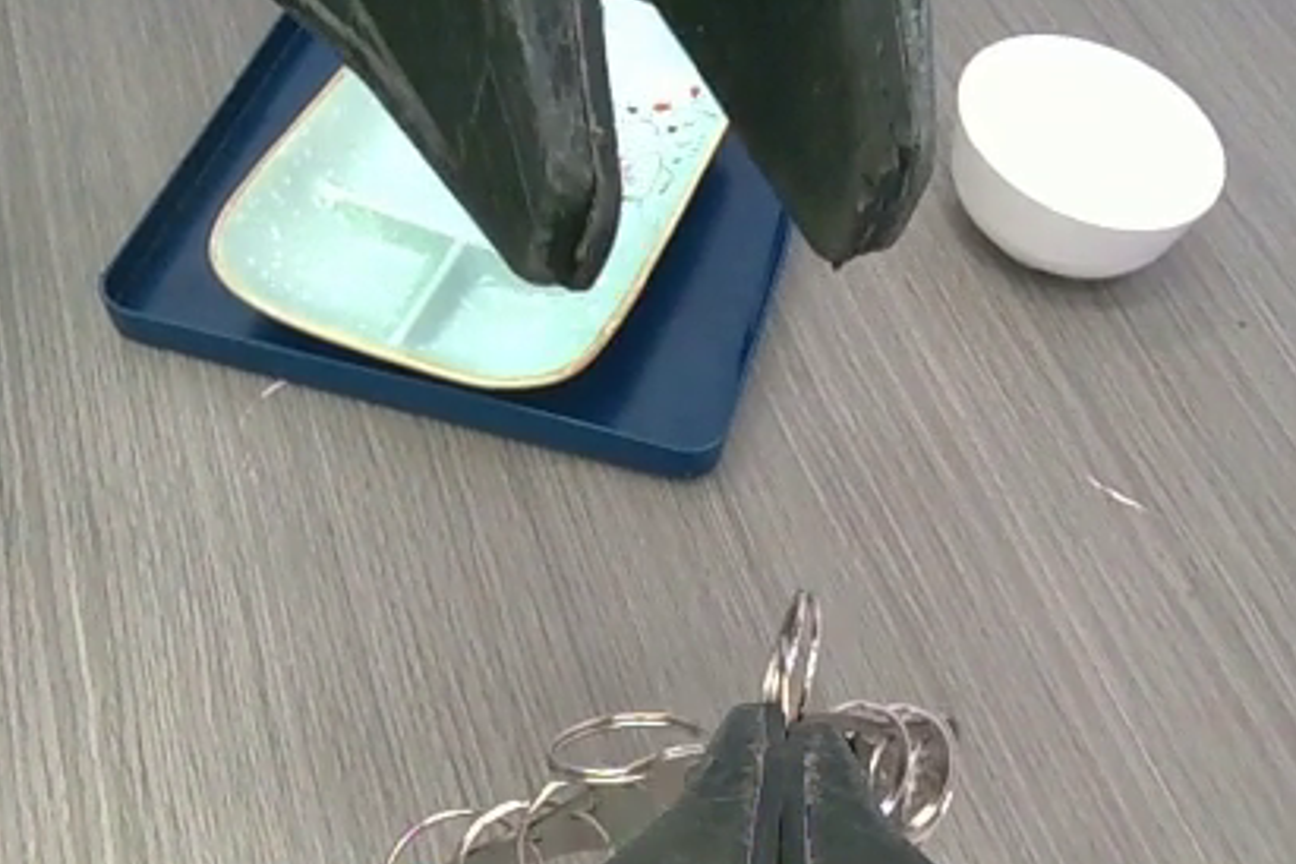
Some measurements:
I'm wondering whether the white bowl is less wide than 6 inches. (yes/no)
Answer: yes
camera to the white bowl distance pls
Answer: 20.3 inches
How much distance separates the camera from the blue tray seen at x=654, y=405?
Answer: 16.9 inches
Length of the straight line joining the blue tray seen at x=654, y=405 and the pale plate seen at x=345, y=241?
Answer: 4.7 inches
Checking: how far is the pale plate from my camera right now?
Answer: 16.6 inches
